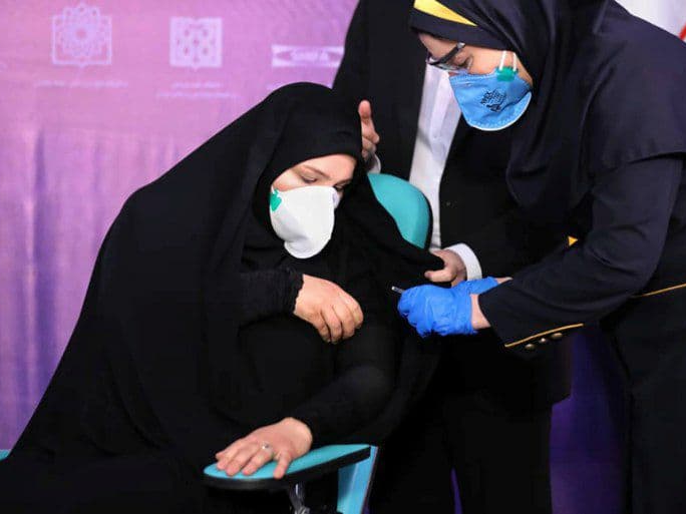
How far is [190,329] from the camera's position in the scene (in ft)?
5.93

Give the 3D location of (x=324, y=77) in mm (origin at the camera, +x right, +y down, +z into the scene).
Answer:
(-54, -528, 2786)

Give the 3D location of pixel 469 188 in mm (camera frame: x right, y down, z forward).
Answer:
(267, -144, 1992)

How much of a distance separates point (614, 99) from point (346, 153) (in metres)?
0.54

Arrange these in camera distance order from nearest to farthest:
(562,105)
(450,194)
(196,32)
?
(562,105) → (450,194) → (196,32)

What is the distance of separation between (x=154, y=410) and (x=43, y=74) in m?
1.44

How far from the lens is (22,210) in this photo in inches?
111

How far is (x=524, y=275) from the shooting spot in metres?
1.66

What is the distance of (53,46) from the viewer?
279 cm

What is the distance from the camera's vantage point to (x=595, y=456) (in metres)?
2.81

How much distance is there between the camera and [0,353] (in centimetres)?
287

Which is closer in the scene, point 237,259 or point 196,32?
point 237,259

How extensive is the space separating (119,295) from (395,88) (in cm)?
75

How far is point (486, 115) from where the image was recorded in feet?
5.73

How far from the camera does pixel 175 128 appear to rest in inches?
111

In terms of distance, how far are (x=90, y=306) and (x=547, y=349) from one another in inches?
36.2

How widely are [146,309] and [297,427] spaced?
1.36 feet

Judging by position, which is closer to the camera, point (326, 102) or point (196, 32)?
point (326, 102)

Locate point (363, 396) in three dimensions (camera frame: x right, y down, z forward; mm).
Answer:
(37, 252, 1712)

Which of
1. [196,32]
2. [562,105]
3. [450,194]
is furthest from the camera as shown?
[196,32]

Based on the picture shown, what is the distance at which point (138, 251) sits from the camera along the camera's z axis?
184 cm

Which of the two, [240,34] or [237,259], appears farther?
[240,34]

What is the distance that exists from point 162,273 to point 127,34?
3.99 feet
